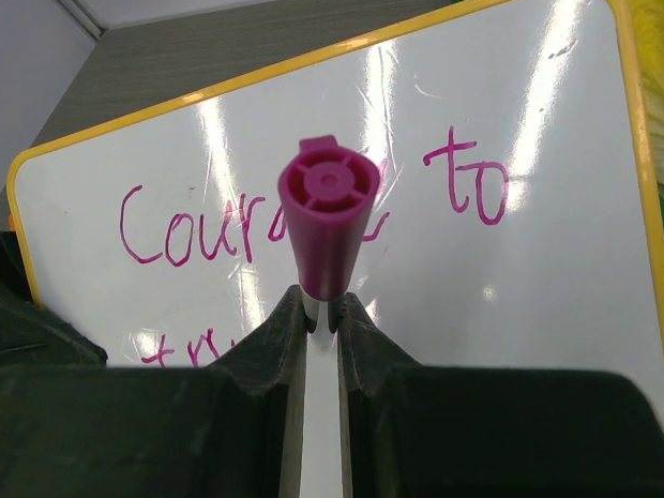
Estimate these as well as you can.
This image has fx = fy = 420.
Query: the spot at pixel [50, 424] or the spot at pixel [196, 364] nearer to camera
Result: the spot at pixel [50, 424]
Query: Could you check which is nearer to the camera, the spot at pixel [470, 91] or the spot at pixel [211, 373]?
Result: the spot at pixel [211, 373]
Query: Tell me which of the spot at pixel [318, 304] and the spot at pixel [376, 84] sits nearer to the lens.
Result: the spot at pixel [318, 304]
